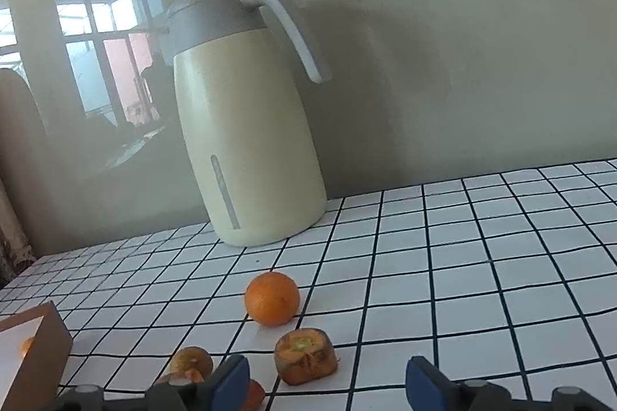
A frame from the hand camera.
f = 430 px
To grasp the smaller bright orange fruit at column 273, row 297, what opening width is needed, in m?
0.039m
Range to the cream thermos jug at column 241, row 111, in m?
0.381m
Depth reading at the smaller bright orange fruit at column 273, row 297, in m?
0.290m
